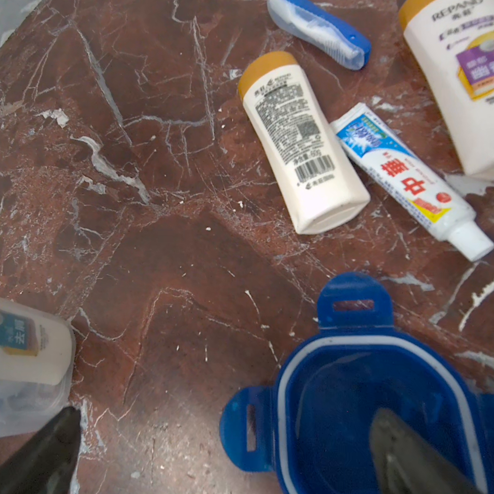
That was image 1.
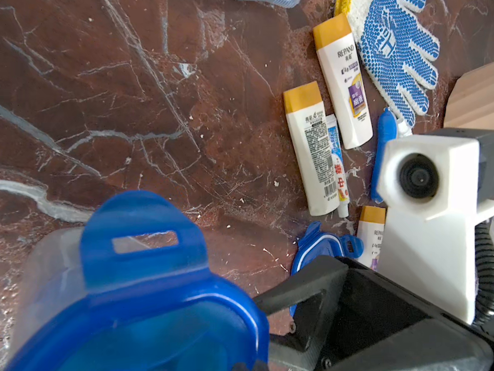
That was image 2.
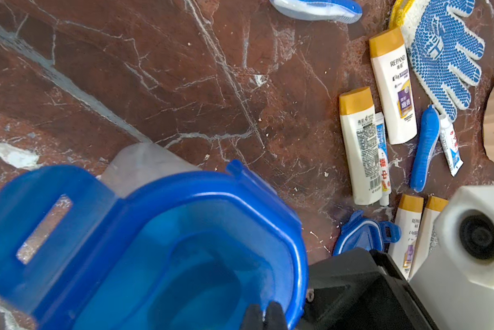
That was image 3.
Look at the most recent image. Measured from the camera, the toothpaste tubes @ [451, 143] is 39.4 cm away.
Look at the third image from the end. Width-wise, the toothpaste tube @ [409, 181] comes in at 2.1 cm.
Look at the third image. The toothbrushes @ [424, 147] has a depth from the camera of 36.9 cm.
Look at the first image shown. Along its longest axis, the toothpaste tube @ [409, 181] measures 10.4 cm.
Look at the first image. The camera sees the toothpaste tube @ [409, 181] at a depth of 15.4 cm.
